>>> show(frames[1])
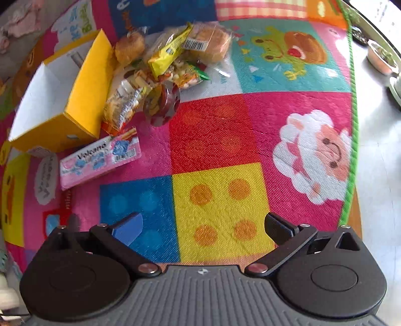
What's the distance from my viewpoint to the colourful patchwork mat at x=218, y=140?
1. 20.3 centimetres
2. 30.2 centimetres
1
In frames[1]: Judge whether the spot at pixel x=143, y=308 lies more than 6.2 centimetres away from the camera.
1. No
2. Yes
1
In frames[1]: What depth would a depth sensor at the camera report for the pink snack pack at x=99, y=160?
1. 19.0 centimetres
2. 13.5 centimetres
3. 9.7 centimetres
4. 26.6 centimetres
1
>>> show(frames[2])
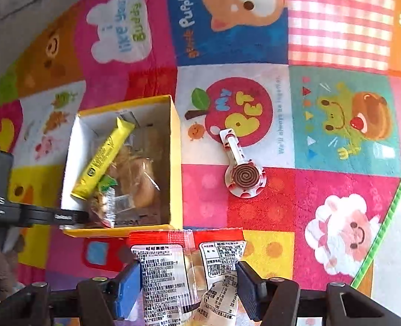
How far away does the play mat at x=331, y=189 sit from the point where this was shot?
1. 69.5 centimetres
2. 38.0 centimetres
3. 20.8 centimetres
2
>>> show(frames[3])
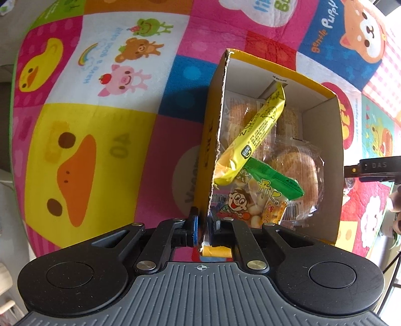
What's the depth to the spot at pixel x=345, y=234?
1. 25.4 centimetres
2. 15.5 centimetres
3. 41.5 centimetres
1
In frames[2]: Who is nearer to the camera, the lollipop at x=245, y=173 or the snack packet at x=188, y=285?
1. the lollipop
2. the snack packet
2
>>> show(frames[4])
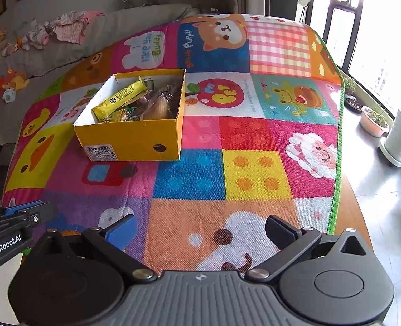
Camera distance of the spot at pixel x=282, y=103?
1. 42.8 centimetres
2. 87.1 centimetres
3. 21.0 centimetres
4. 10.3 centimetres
1
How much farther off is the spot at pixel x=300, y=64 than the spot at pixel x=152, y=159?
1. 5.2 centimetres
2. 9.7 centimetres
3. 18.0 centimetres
3
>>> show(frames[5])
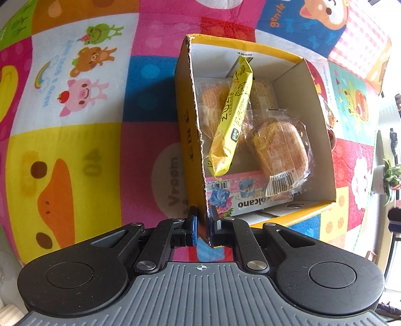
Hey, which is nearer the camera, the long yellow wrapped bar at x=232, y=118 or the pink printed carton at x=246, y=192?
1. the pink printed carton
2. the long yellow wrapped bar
2
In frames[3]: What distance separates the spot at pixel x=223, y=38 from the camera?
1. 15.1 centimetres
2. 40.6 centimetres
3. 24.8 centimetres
3
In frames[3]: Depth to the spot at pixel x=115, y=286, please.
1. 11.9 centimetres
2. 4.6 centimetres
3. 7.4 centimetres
2
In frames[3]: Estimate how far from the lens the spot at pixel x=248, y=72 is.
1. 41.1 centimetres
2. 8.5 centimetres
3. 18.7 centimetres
3
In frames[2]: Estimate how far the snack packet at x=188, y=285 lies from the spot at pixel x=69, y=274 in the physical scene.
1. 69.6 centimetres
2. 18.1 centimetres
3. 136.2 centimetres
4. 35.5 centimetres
4
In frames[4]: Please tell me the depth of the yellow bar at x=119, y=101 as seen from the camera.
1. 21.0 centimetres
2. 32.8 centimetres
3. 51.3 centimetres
2
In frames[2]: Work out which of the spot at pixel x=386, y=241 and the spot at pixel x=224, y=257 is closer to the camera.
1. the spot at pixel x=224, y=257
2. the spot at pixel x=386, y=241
1
